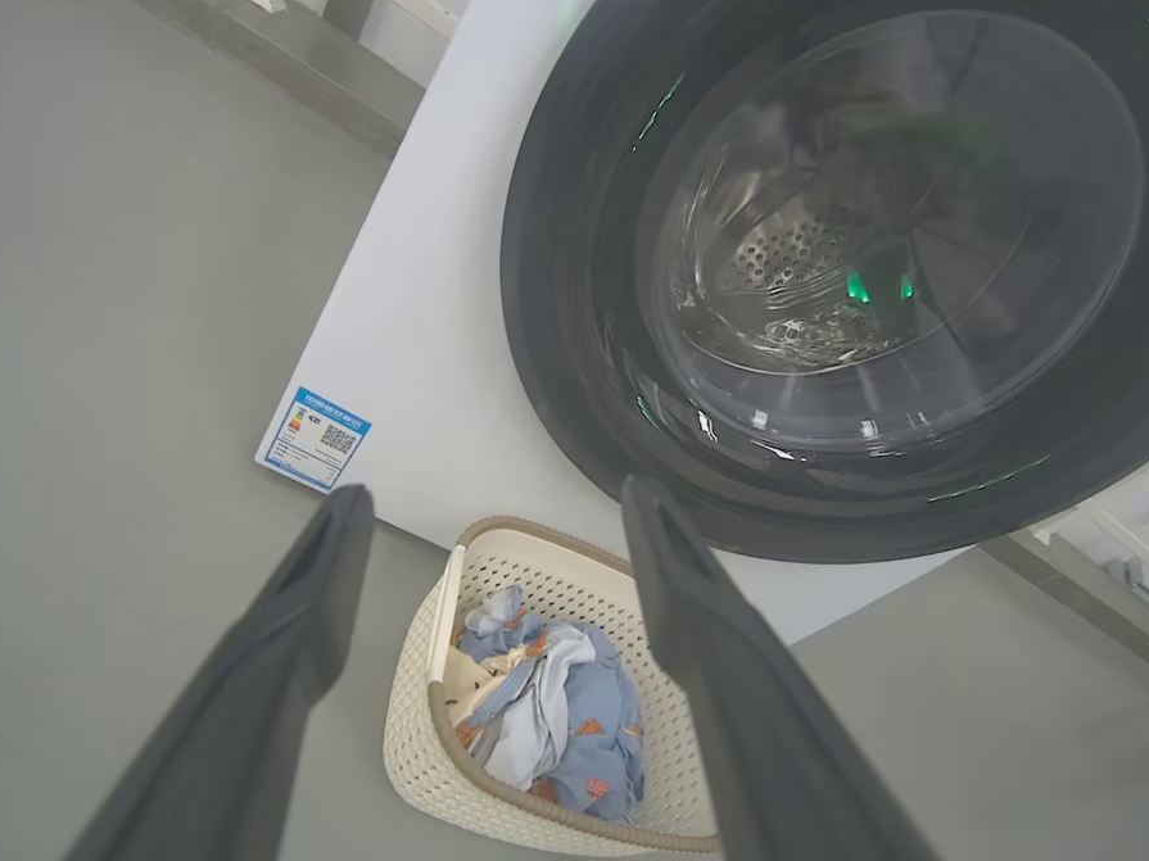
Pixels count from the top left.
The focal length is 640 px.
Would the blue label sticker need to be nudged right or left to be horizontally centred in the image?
right
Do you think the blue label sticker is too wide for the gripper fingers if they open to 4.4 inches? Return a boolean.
false
